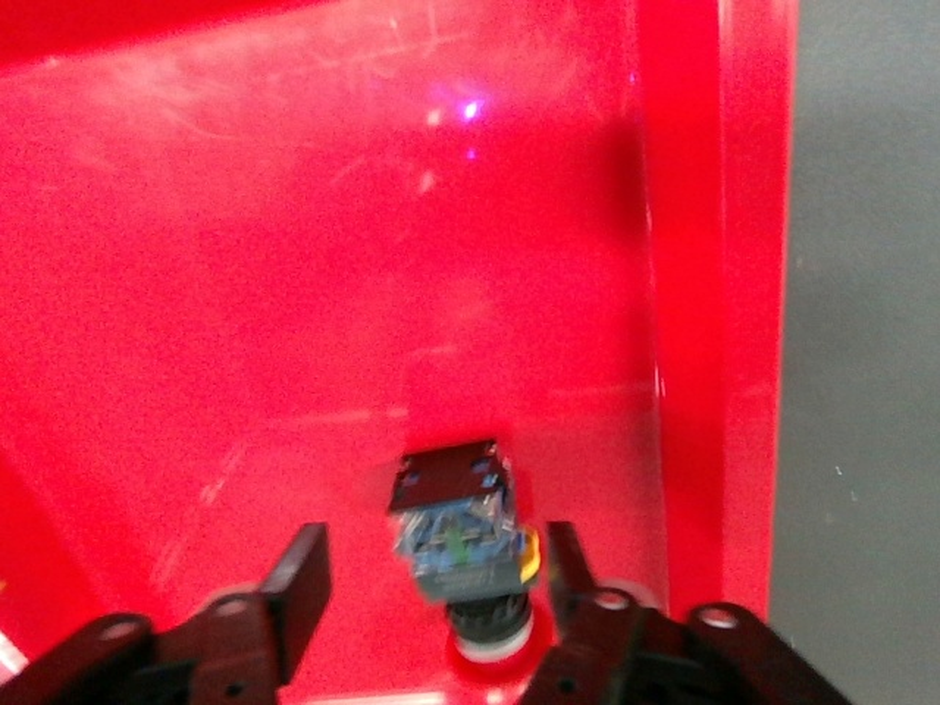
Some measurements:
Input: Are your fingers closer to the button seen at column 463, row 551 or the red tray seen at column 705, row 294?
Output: the button
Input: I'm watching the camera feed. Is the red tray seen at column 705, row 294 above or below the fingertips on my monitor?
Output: above
